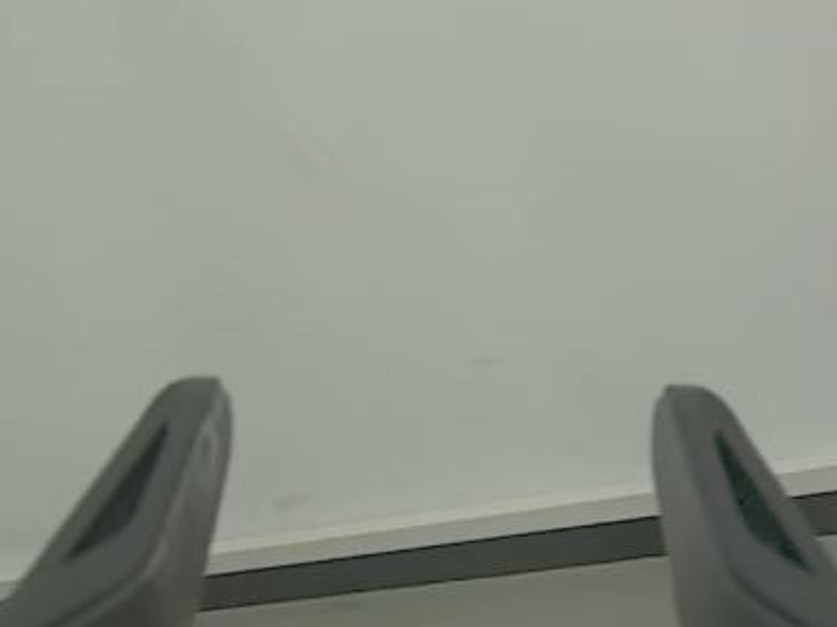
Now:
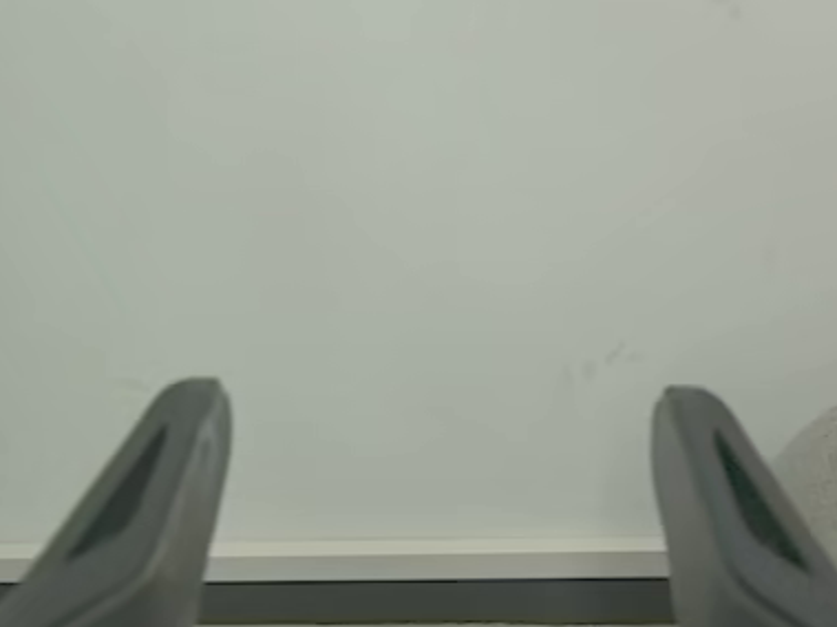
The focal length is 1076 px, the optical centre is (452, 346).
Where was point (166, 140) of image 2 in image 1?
[476, 138]
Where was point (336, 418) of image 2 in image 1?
[662, 361]
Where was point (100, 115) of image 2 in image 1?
[417, 129]
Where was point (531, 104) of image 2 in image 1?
[806, 34]
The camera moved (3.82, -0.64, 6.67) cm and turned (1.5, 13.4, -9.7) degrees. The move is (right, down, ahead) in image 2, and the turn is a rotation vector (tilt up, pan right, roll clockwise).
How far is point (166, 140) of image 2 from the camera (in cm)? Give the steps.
Match in image 1: (476, 138)
Lens distortion: small
With the camera's turn undone = (476, 138) rotated by (-1.5, -13.4, 9.7) degrees = (256, 149)
Parallax in x = 256 - 166 = 90 px
Pixels from centre = 256 - 452 = -196 px
Depth = (focal length * move right - pixels from centre * move ahead) / parallax = (1076 * 3.82 - (-196) * 6.67) / 90 = (4110.32 - (-1307.32)) / 90 = 5417.64 / 90 = 60.2 cm
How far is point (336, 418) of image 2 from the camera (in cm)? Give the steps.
Match in image 1: (662, 361)
Lens distortion: small
With the camera's turn undone = (662, 361) rotated by (-1.5, -13.4, 9.7) degrees = (401, 402)
Parallax in x = 401 - 336 = 65 px
Pixels from centre = 401 - 452 = -51 px
Depth = (focal length * move right - pixels from centre * move ahead) / parallax = (1076 * 3.82 - (-51) * 6.67) / 65 = (4110.32 - (-340.17)) / 65 = 4450.49 / 65 = 68.5 cm
